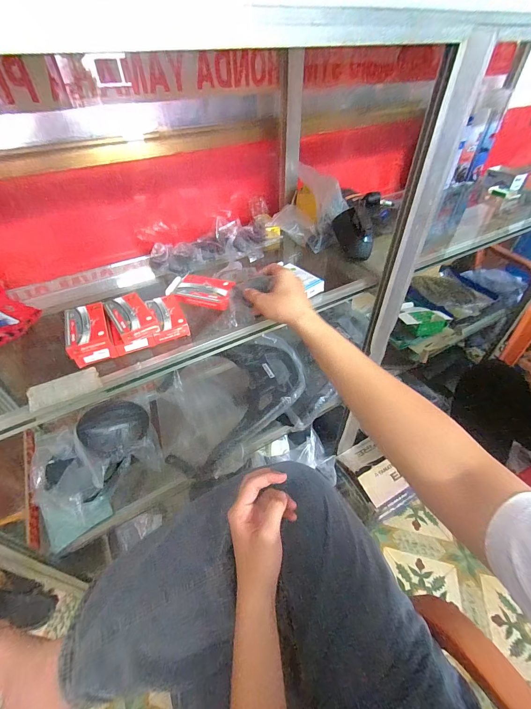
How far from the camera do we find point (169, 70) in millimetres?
541

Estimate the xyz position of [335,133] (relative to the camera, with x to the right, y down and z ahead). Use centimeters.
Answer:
(17.6, -55.4, 77.0)

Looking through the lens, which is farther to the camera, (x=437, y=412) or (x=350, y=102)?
(x=350, y=102)

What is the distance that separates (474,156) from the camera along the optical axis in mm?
950

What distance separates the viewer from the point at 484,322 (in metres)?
1.270

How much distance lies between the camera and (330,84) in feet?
2.307

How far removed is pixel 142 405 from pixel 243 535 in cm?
57.5

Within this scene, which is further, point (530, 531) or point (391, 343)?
point (391, 343)

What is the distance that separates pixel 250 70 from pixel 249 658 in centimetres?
89.7

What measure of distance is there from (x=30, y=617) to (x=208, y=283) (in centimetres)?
108.4

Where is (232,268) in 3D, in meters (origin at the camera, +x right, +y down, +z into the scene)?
(-0.064, -0.168, 0.599)

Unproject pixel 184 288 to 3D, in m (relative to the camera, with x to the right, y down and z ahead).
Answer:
(-0.145, -0.118, 0.552)

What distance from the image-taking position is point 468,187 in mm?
1026

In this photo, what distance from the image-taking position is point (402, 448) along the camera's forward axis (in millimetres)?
347

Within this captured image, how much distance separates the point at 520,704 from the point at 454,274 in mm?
1242

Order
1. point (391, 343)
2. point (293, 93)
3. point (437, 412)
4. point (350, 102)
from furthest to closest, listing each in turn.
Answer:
point (391, 343) > point (350, 102) > point (293, 93) > point (437, 412)

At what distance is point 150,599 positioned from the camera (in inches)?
15.83

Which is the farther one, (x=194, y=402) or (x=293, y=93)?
(x=194, y=402)

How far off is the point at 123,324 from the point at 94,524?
1.534 ft

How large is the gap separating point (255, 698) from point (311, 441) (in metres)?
0.754

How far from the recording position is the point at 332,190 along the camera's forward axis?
0.703 m

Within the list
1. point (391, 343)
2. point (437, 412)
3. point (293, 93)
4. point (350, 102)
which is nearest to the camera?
point (437, 412)

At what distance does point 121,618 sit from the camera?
0.408 meters
